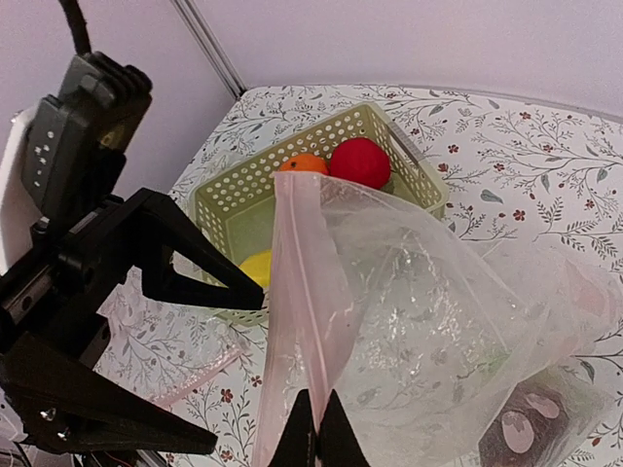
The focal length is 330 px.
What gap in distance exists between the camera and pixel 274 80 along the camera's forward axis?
0.71 m

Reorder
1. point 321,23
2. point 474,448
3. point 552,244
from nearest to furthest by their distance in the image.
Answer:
point 474,448 → point 552,244 → point 321,23

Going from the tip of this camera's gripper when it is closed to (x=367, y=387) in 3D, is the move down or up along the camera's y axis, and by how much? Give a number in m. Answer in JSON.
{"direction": "down", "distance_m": 0.100}

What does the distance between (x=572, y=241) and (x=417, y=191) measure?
0.690ft

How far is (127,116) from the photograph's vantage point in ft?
0.29

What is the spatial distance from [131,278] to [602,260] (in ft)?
2.34

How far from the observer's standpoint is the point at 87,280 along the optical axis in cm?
12.0

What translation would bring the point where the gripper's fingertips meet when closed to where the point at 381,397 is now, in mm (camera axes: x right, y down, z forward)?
(65, 110, 199)

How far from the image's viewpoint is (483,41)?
1.386ft

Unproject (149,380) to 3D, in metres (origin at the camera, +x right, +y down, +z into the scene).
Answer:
(-0.240, 0.219, 0.414)

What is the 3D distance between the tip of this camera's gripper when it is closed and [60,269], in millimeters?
117

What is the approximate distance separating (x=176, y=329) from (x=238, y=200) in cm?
21.6

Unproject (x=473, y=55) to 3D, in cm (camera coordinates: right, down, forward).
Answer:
(26.7, -29.2, 45.4)

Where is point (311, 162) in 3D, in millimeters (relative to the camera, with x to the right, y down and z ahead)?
(-2, -90, 427)

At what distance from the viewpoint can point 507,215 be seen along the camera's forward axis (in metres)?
0.36

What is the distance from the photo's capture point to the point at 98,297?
0.14 metres

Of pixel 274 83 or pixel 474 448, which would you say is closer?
pixel 474 448

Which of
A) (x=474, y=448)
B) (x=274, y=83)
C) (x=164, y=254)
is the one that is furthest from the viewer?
(x=274, y=83)

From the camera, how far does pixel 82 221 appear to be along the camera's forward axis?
13.0 centimetres

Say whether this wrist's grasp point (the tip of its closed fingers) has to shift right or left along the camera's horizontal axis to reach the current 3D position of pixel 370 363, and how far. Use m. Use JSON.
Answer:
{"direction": "right", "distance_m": 0.055}

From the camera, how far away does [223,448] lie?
0.33 meters

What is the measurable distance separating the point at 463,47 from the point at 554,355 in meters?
0.47

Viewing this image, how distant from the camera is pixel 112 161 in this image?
105 millimetres

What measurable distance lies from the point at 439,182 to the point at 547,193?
17.8 cm

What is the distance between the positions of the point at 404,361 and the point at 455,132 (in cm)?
34.4

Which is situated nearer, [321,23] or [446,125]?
[446,125]
